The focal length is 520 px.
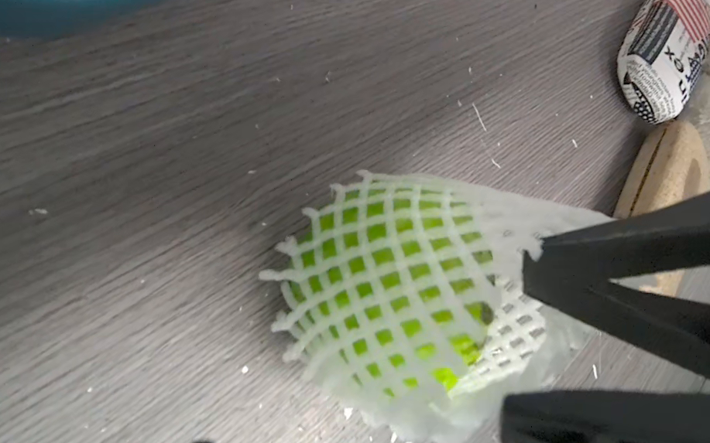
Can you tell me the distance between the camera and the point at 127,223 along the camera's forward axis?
0.579 ft

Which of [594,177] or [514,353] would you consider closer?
[514,353]

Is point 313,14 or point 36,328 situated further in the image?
point 313,14

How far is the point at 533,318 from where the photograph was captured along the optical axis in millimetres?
145

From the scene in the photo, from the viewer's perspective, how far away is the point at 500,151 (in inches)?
11.37

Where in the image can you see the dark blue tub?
[117,4]

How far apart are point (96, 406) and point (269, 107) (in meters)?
0.112

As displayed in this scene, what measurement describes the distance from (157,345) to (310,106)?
10.4cm

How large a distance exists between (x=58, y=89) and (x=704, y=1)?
0.478 metres

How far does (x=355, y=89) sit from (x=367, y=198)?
8.1 centimetres

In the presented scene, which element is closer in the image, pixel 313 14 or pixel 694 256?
pixel 694 256

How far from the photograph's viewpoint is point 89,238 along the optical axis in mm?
170

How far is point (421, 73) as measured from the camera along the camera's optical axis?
0.257 metres

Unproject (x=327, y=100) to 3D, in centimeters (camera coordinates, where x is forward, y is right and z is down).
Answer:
(22.4, -1.1, -5.0)

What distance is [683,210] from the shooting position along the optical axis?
4.63 inches

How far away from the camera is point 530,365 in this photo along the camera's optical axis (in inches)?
5.91

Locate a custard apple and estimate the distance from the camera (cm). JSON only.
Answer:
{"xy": [392, 293], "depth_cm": 15.2}

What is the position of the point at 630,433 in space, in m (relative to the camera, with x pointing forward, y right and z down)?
(0.086, 0.046, 0.033)

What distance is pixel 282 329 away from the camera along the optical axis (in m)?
0.201
